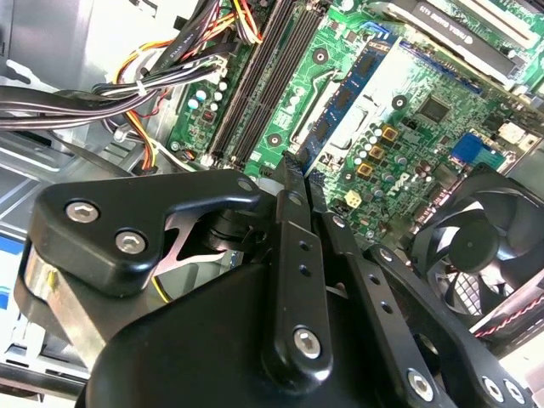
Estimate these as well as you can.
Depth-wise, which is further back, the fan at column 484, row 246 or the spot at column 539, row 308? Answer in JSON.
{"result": "fan at column 484, row 246"}

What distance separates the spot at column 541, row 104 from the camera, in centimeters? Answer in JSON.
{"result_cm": 19.9}

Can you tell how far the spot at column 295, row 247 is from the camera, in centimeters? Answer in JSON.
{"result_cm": 9.0}

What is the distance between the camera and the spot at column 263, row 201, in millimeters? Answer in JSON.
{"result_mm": 119}

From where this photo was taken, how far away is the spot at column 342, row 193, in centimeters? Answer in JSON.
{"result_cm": 31.2}

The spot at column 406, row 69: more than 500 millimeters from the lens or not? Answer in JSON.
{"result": false}

